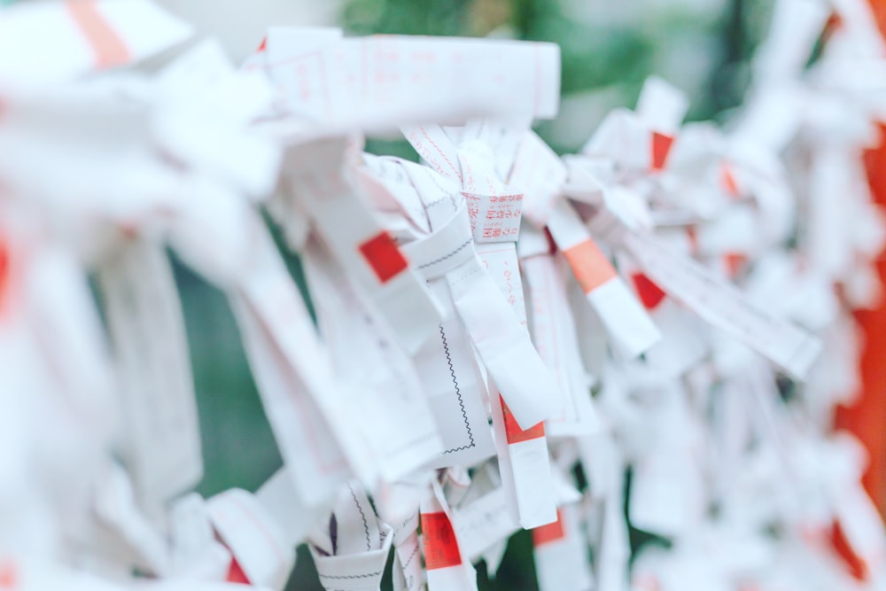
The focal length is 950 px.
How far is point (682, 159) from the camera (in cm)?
40.6
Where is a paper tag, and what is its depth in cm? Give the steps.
Location: (411, 78)
Opposite edges: (257, 65), (557, 81)
Apparent size = √((557 - 257)² + (81 - 65)²) = 300 px
Real size ≈ 7.6 cm
Depth = focal length · real size / apparent size = 950 · 7.6 / 300 = 24.1 cm
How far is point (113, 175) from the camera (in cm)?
20.3
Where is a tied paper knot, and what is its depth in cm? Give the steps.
Location: (487, 318)
Opposite edges: (438, 229), (544, 419)
Apparent size = √((544 - 438)² + (419 - 229)²) = 218 px
Real size ≈ 6.3 cm
Depth = focal length · real size / apparent size = 950 · 6.3 / 218 = 27.5 cm
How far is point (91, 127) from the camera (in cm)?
20.4
